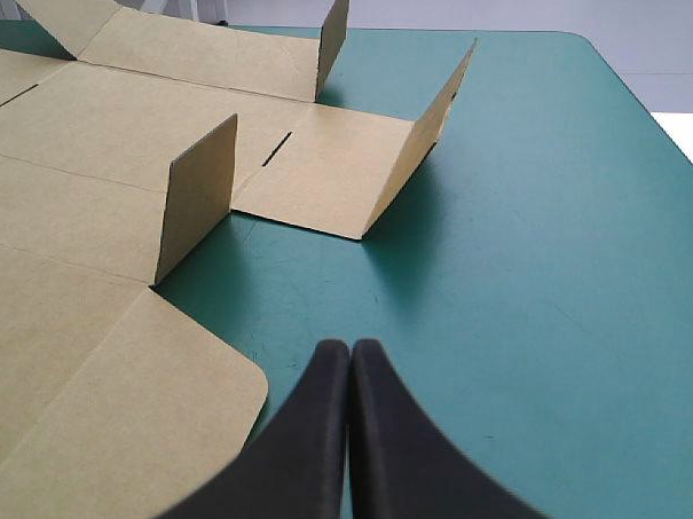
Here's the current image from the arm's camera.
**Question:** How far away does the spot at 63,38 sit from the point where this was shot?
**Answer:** 0.596 meters

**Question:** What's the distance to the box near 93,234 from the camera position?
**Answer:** 0.396 meters

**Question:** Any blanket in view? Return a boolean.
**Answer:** false

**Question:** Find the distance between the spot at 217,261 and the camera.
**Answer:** 0.382 meters

